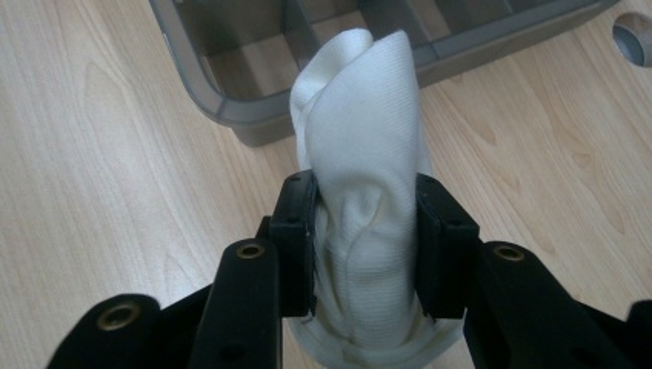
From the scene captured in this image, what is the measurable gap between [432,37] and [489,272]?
219mm

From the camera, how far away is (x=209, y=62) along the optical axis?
21.2 cm

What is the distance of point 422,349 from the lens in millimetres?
96

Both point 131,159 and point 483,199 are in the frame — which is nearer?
point 131,159

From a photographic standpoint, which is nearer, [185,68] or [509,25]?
[185,68]

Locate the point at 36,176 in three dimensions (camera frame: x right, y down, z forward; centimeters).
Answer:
(-16.2, -0.5, 18.6)

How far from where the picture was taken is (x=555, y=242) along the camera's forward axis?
229 mm

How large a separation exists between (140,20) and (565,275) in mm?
327

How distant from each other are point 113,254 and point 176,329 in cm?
15.1

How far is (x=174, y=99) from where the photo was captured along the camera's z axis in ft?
0.673

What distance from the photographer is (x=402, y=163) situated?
90 millimetres

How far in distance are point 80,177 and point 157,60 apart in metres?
0.083

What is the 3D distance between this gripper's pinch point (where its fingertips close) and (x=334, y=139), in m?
0.028

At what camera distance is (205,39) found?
19.4cm

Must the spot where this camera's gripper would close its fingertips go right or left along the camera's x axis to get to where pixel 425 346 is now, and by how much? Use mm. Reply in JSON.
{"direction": "right", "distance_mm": 20}

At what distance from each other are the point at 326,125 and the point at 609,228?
9.96 inches

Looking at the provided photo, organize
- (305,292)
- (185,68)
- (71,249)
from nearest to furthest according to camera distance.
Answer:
1. (305,292)
2. (185,68)
3. (71,249)

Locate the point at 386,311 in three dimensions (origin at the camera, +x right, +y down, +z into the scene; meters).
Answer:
(0.017, 0.034, 0.089)

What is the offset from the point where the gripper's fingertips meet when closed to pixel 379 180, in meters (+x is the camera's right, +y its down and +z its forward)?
(0.006, -0.009, -0.023)

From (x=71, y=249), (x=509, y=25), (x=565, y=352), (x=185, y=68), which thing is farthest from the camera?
(x=71, y=249)

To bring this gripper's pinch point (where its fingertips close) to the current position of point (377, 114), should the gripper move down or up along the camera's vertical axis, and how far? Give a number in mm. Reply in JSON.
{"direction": "up", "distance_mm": 27}

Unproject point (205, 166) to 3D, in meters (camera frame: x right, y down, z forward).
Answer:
(-0.072, -0.011, 0.201)

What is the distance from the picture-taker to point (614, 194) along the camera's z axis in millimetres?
243

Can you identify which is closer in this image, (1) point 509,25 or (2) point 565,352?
(2) point 565,352

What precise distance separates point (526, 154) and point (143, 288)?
0.263m

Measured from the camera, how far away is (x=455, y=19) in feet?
0.776

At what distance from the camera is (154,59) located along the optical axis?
0.207m
